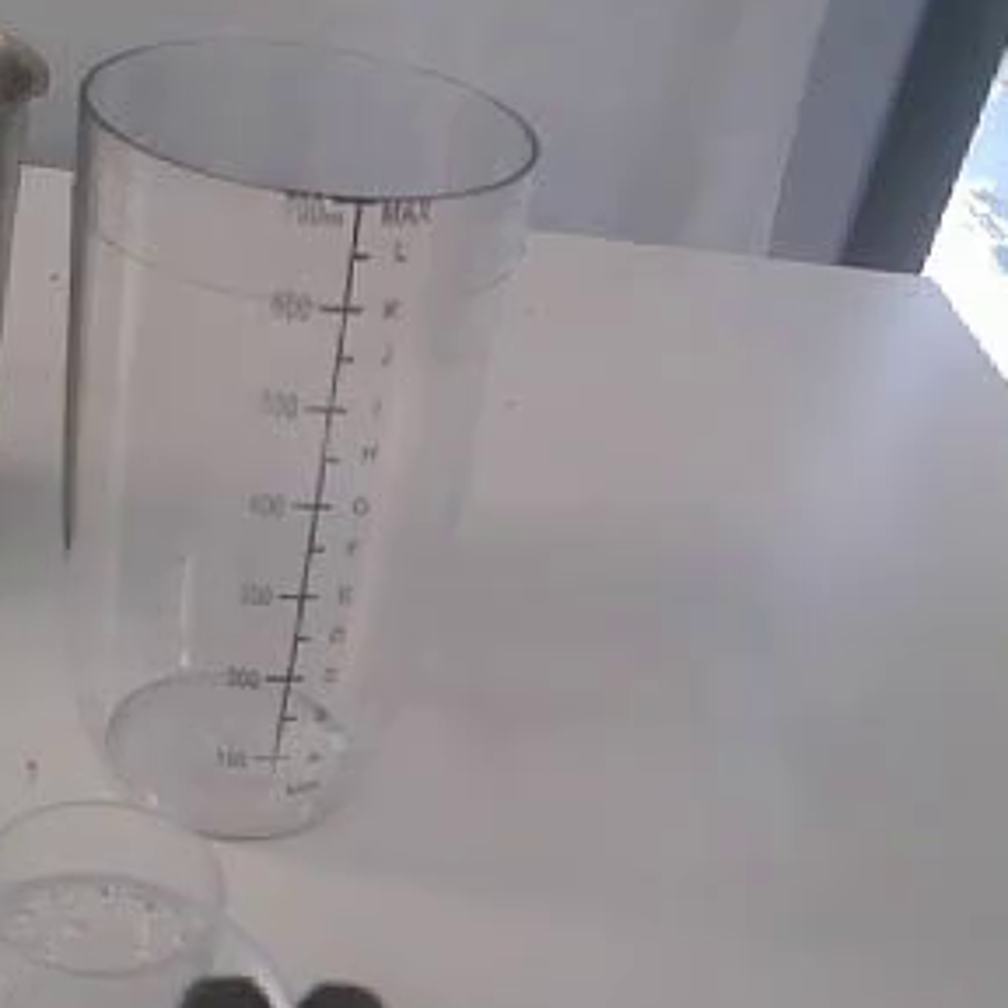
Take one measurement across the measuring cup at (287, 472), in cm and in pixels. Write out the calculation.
Actual size ~ 16.6 cm
Endpoints: (265, 834), (314, 48)
Size in the image = sqrt((314 - 265)**2 + (834 - 48)**2) = 788 px
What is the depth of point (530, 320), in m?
0.65
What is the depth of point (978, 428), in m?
0.61
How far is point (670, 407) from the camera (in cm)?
59.9
